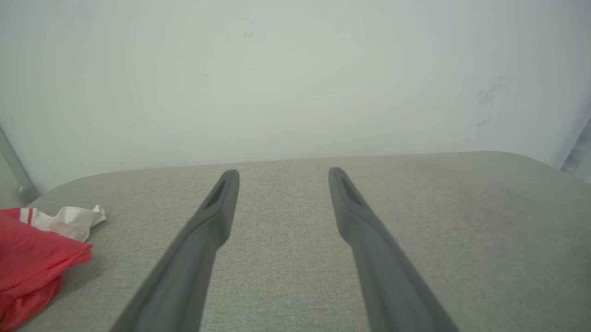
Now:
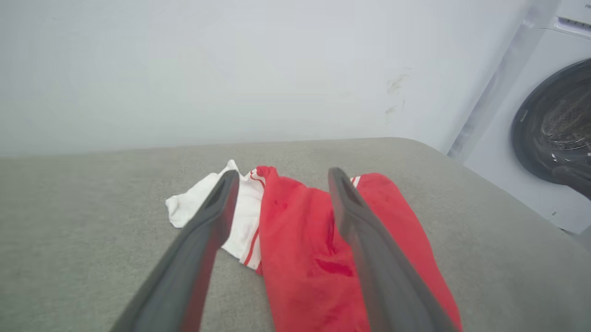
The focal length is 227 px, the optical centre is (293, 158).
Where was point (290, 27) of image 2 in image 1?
[375, 52]
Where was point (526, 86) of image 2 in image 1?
out of view
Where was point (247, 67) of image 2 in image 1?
[336, 92]
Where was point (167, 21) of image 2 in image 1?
[274, 61]
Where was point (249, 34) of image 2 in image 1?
[338, 63]
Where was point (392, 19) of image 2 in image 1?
[479, 31]
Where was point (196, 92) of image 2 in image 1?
[293, 116]
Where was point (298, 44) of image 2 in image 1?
[382, 67]
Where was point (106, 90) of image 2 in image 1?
[227, 118]
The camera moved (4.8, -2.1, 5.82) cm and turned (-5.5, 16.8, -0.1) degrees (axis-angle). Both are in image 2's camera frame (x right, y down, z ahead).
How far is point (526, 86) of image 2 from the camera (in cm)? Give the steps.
In image 1: out of view, so can't triangulate
Depth by eye ≈ 88.0 cm
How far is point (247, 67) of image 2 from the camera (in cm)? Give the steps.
In image 1: (336, 92)
Lens distortion: small
With the camera's turn undone = (336, 92) rotated by (5.5, -16.8, 0.1) degrees = (269, 68)
Parallax in x = 269 - 247 = 22 px
Pixels from centre = 269 - 293 = -24 px
Depth = (focal length × move right - pixels from centre × move ahead) / parallax = (227 × 4.8 - (-24) × 5.82) / 22 = (1089.6 - (-139.68)) / 22 = 1229.28 / 22 = 55.9 cm
